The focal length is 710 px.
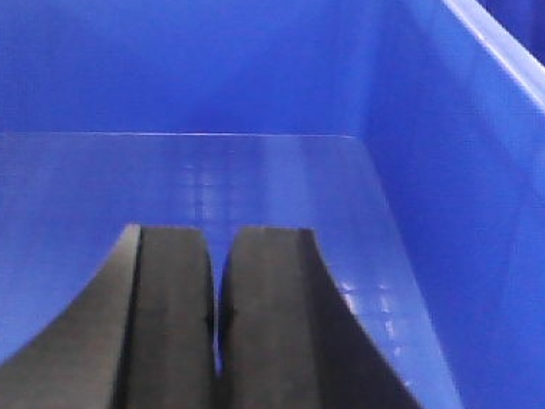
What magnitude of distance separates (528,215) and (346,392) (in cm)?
21.3

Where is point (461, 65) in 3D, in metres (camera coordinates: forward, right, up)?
(0.337, 0.088, 0.065)

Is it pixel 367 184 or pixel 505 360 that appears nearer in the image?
pixel 505 360

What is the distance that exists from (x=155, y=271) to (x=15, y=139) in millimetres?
472

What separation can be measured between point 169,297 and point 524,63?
0.776 feet

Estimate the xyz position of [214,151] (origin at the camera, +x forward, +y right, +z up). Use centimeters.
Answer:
(53.7, -4.4, 4.0)

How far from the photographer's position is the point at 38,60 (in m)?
0.510

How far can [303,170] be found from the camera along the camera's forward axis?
52.1 centimetres

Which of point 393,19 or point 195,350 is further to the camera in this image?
point 393,19

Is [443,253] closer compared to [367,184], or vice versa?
[443,253]

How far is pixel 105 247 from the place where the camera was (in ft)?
1.435

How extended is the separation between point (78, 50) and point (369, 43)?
0.215m

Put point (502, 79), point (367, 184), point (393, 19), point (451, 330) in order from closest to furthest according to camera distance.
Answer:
point (502, 79)
point (451, 330)
point (393, 19)
point (367, 184)

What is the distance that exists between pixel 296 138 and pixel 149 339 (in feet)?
1.559

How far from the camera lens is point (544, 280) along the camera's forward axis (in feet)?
0.876

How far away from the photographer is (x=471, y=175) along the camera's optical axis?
33.0cm

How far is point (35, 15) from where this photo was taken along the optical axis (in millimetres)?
490

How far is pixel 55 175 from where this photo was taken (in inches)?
19.59

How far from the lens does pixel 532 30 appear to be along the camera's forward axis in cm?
54.6

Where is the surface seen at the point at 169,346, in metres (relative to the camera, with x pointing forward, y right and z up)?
(0.089, -0.013, -0.017)

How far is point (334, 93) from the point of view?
0.543 m

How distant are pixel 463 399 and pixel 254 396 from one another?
0.946 ft

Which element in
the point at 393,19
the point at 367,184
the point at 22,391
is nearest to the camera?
the point at 22,391
